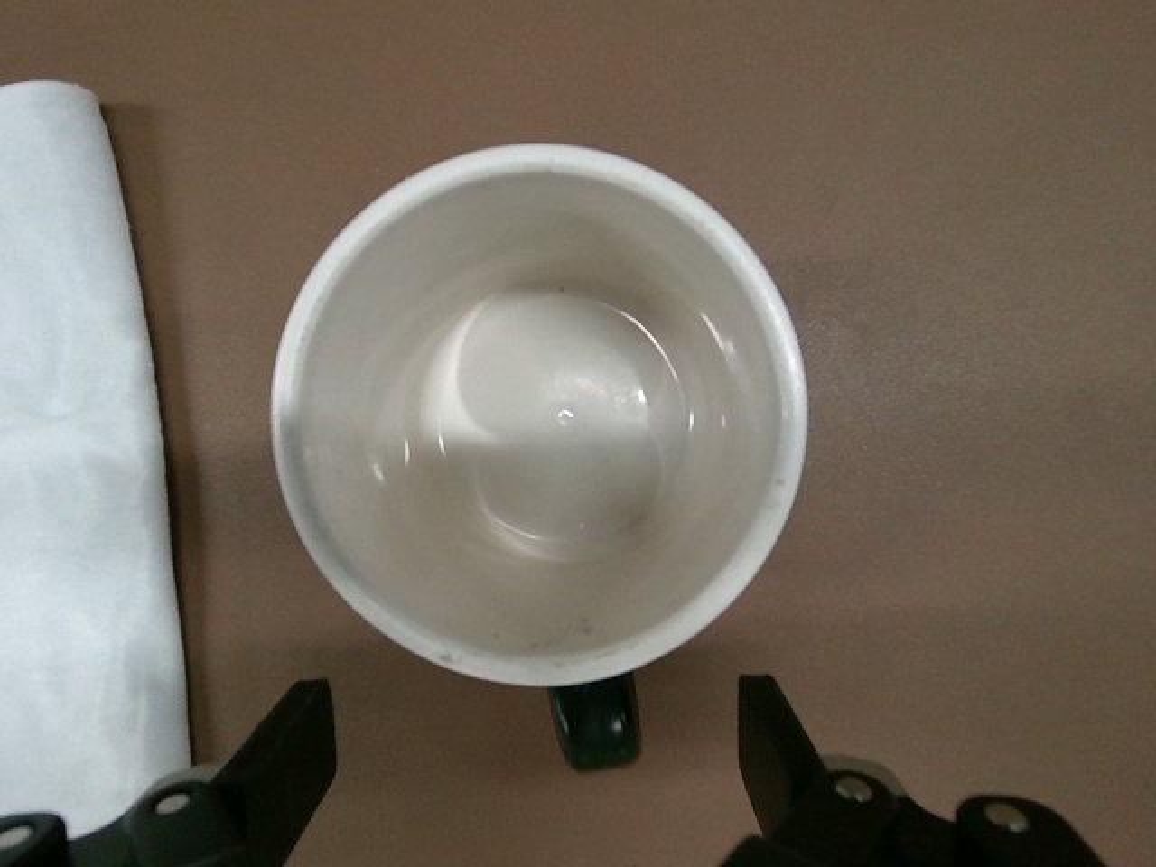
Q: Which half of the photo, right or left, would you crop off to keep the part of the cloth @ x=94, y=721?
A: Right.
Q: When the cloth @ x=94, y=721 is dragged toward the photo's centre, which side of it trails, left or right?
A: Left.
